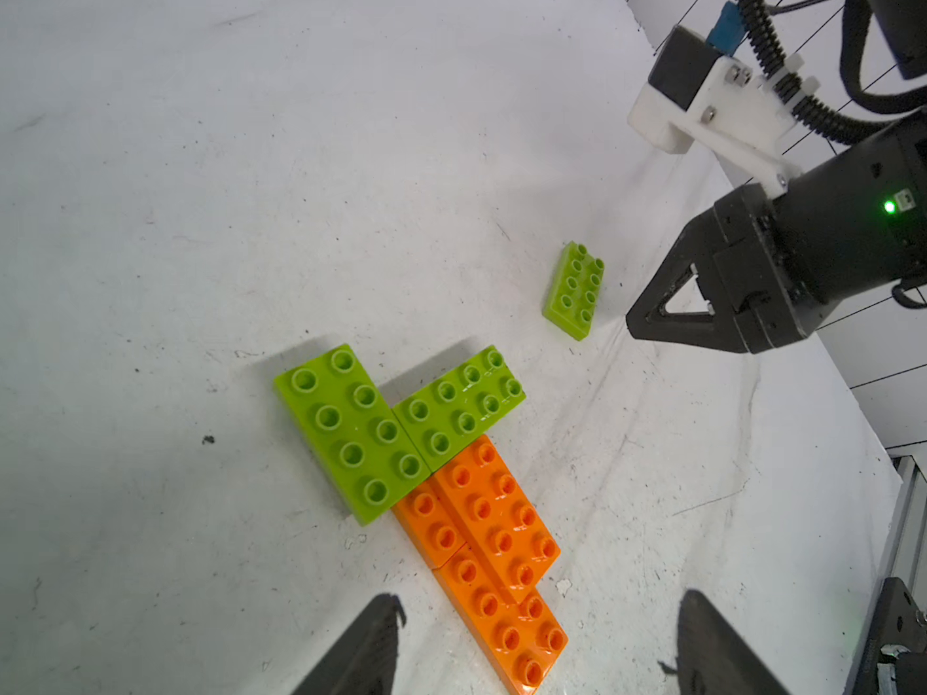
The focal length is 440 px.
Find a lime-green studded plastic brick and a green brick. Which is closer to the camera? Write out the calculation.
Lime-green studded plastic brick: pixel (366, 451), depth ≈ 17.2 cm
Green brick: pixel (580, 269), depth ≈ 29.5 cm
Compare the depths: 17.2 < 29.5
Closer to the camera: lime-green studded plastic brick
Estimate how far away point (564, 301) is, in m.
0.280
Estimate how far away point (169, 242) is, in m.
0.178
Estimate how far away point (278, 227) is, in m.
0.205
